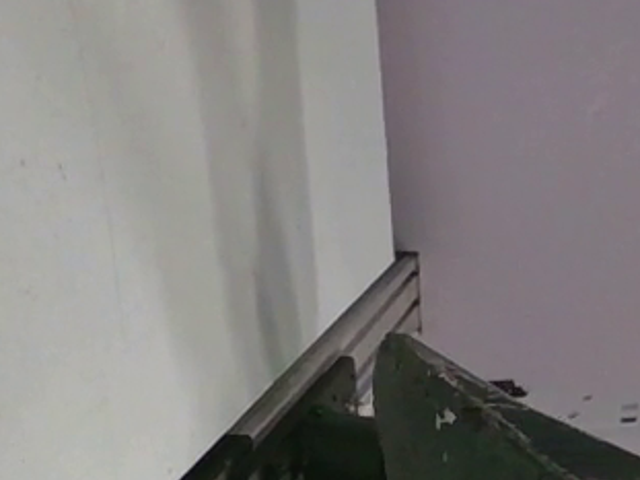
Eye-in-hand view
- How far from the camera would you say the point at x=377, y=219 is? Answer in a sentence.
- The estimated depth of the point at x=377, y=219 from the camera is 791 millimetres.
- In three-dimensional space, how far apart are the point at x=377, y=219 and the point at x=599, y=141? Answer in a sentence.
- The distance separating the point at x=377, y=219 and the point at x=599, y=141 is roughly 194 millimetres.
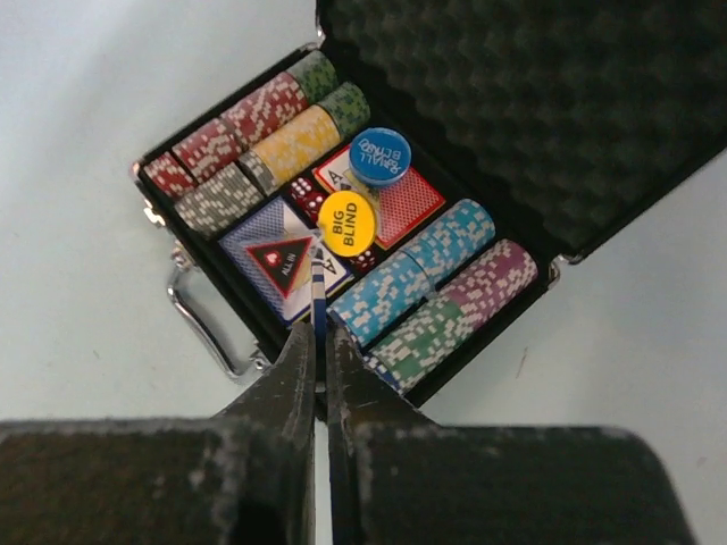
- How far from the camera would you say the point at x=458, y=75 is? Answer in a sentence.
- The estimated depth of the point at x=458, y=75 from the camera is 345 millimetres.
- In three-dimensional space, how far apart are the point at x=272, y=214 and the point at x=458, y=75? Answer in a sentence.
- The distance separating the point at x=272, y=214 and the point at x=458, y=75 is roughly 171 millimetres.
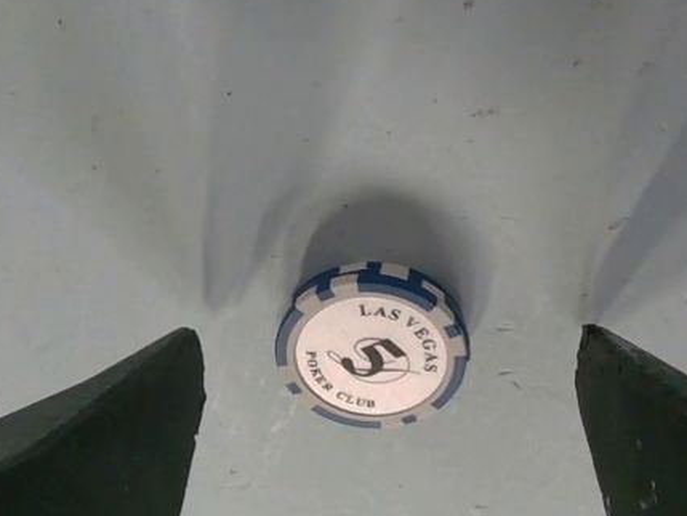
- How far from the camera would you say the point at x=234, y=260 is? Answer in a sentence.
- The estimated depth of the point at x=234, y=260 from the camera is 150 millimetres.
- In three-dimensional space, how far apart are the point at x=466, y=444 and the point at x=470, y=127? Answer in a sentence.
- The distance separating the point at x=466, y=444 and the point at x=470, y=127 is roughly 84 millimetres.
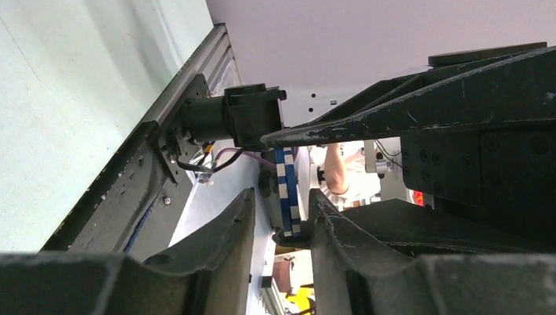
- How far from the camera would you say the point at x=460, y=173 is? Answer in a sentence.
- The estimated depth of the point at x=460, y=173 from the camera is 146 millimetres.
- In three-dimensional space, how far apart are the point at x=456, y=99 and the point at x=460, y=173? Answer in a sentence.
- The distance separating the point at x=456, y=99 and the point at x=460, y=173 is roughly 47 millimetres.
